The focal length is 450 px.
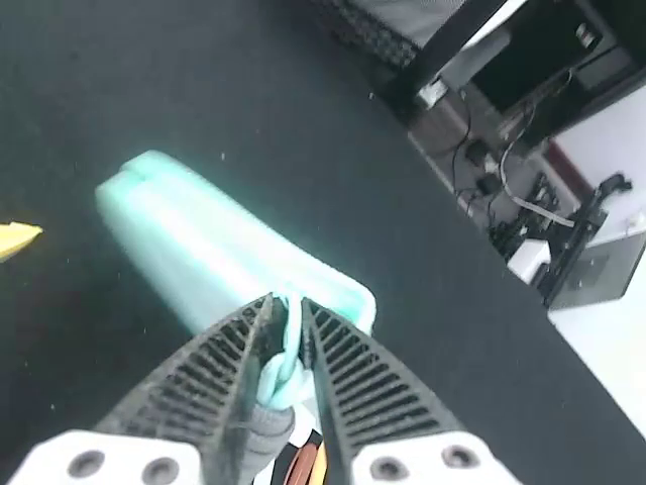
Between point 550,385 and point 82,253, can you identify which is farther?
point 550,385

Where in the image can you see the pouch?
(217,258)

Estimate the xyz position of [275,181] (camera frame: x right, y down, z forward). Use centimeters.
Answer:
(-4.8, -5.5, 40.5)

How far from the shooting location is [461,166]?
5.112ft

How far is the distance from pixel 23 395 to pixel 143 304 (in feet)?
0.298

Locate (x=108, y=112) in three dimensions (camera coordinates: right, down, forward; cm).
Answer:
(-17.5, -10.3, 36.3)

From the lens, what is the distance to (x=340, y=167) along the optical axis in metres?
0.436

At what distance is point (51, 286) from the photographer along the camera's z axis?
315mm

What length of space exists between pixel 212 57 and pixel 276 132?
0.088 metres

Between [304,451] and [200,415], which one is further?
[304,451]

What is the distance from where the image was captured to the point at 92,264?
329mm

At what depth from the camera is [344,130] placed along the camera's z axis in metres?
0.450

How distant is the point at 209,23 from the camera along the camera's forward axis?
0.424 metres

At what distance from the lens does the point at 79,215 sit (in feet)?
1.096

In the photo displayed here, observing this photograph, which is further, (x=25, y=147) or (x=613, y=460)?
(x=613, y=460)

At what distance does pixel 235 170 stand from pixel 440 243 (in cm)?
21.2

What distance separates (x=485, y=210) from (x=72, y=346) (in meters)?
1.440

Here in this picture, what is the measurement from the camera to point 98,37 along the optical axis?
377 mm
